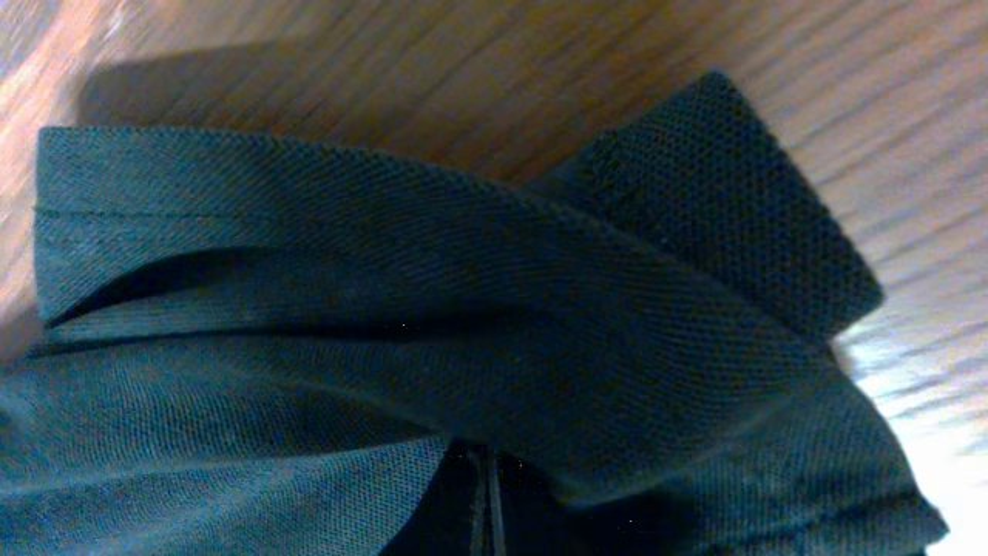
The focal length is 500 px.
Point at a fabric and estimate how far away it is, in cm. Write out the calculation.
Position in the image: (331, 308)
Endpoints: (42, 314), (863, 314)
Size in pixels = 863 - 42 = 821 px
True size: about 14.1 cm
Distance = focal length * true size / size in pixels = 500 * 14.1 / 821 = 8.6 cm
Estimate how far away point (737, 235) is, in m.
0.067
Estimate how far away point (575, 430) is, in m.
0.077
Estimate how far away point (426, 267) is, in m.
0.077
